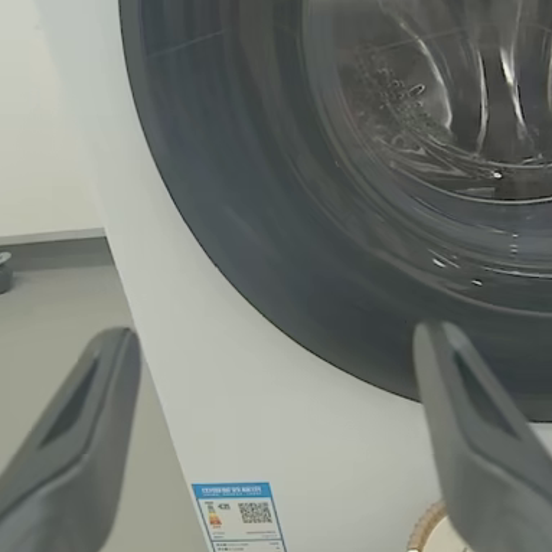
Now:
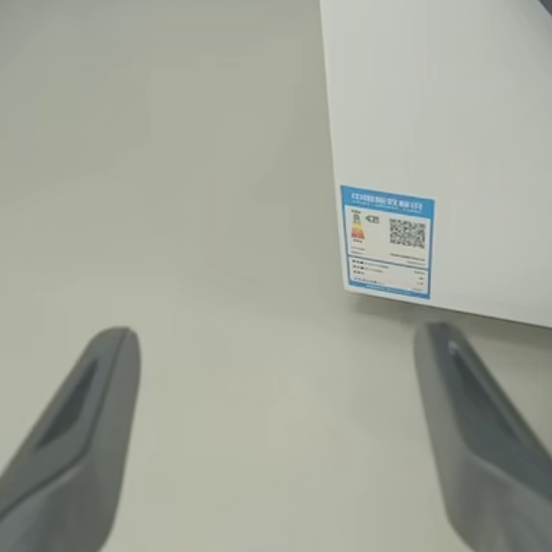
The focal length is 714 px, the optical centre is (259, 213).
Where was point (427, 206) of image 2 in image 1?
[264, 488]
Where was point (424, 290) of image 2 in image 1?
out of view
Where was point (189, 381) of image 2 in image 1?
out of view
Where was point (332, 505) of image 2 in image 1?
out of view
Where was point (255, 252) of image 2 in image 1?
out of view
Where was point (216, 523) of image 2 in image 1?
out of view
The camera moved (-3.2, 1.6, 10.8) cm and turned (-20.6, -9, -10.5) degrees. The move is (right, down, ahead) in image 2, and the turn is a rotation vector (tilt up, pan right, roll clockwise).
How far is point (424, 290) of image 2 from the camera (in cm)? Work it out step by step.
Same point in image 1: out of view, so can't triangulate
Depth ≈ 49.0 cm
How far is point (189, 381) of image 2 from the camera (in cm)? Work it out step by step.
Same point in image 1: out of view, so can't triangulate
Depth ≈ 49.6 cm
